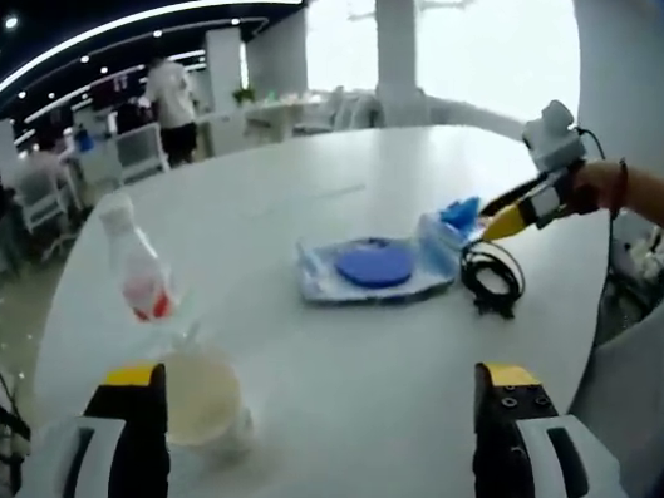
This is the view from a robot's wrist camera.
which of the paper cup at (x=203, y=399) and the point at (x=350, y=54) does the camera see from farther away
The point at (x=350, y=54)
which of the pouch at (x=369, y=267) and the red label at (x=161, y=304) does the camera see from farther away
The pouch
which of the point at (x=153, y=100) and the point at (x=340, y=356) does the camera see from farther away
The point at (x=153, y=100)
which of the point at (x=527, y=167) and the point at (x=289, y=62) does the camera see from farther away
The point at (x=289, y=62)
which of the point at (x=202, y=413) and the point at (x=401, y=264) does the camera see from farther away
The point at (x=401, y=264)
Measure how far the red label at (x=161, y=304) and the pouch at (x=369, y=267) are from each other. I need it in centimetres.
25.5 centimetres
